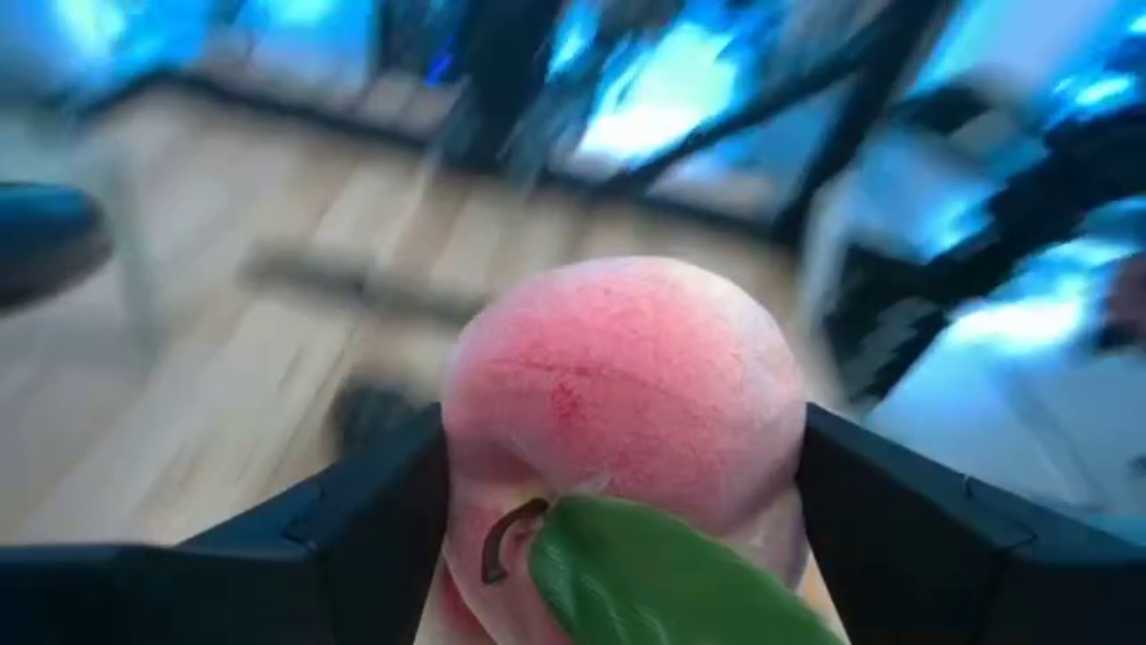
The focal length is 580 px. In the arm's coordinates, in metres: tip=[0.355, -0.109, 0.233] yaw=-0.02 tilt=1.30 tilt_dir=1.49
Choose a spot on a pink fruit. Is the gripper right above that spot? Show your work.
Pink fruit: pixel (622, 395)
Going straight down, the gripper lands at: (630, 429)
Gap right in the image ~ -0.008 m
Gap up in the image ~ -0.014 m (measured in the arm's xy plane; from this camera angle, the point appears above the landing spot)
Image right, in the arm's axes = (cos(yaw), sin(yaw)) = (cos(-0.02), sin(-0.02)) = (1.000, -0.020)
Image up, in the arm's axes = (-sin(yaw), cos(yaw)) = (0.020, 1.000)
Move = gap right * image right + gap up * image up = -0.008 * (1.000, -0.020) + (-0.014) * (0.020, 1.000) = (-0.008, -0.014) m
New position = tip + move = (0.355, -0.109) + (-0.008, -0.014) = (0.347, -0.123) m
Distance to move = sqrt((-0.008)**2 + (-0.014)**2) = 0.016 m
Lined up (within 0.02 m)? 0.016 < 0.02, so yes
